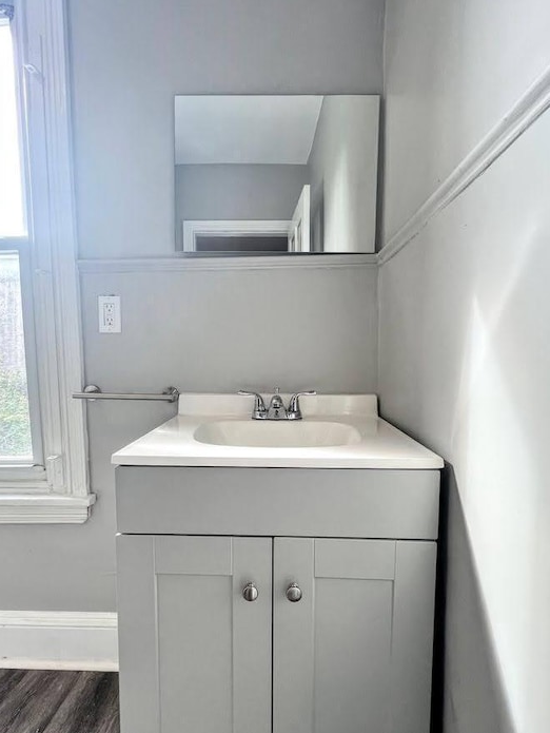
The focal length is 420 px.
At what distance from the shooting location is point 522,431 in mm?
582

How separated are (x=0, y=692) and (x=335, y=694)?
111cm

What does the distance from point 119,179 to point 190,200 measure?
0.24m

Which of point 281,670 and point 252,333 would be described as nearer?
point 281,670

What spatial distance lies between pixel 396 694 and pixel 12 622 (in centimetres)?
128

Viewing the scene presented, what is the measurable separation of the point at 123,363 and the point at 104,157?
0.67 metres

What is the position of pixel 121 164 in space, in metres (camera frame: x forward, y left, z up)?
(1.36, 0.50, 0.65)

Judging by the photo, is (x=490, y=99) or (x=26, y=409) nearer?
(x=490, y=99)

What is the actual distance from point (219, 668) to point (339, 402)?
79 cm

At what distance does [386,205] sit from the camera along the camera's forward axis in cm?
130

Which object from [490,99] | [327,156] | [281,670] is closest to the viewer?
[490,99]

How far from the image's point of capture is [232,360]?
139 centimetres

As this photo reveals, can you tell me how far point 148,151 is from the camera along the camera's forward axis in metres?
1.36

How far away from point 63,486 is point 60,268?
0.72 metres

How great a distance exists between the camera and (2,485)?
1.38 metres

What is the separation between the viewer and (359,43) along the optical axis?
1.34m

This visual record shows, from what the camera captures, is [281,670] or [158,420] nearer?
[281,670]

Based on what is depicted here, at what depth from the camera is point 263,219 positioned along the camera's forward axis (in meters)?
1.35

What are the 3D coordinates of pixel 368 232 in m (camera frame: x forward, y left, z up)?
(1.34, -0.29, 0.42)

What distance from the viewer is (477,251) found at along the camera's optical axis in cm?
72

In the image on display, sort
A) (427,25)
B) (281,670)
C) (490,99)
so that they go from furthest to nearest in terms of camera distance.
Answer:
(427,25) > (281,670) > (490,99)

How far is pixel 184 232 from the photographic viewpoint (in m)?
1.36

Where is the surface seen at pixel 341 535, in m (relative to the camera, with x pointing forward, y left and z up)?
(0.80, -0.13, -0.33)
